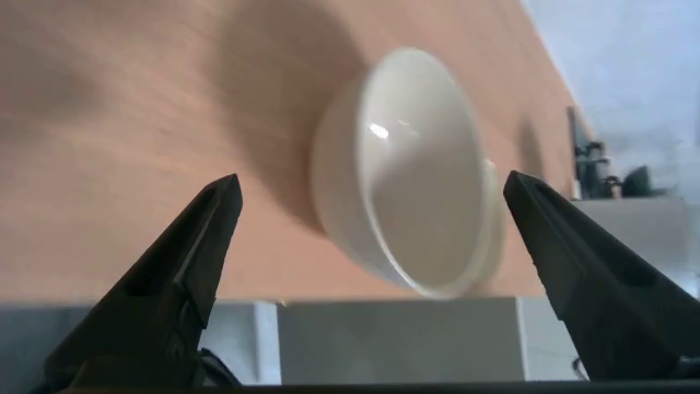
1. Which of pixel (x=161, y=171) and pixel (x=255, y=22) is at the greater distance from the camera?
pixel (x=255, y=22)
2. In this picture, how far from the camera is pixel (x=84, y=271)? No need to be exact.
about 12 cm
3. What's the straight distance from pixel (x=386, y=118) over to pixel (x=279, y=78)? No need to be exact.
about 8 cm
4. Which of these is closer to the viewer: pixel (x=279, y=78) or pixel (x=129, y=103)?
pixel (x=129, y=103)
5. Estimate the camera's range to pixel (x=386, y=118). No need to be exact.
about 24 cm
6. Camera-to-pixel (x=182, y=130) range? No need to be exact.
about 15 cm
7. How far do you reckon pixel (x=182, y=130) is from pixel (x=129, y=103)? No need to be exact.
about 2 cm
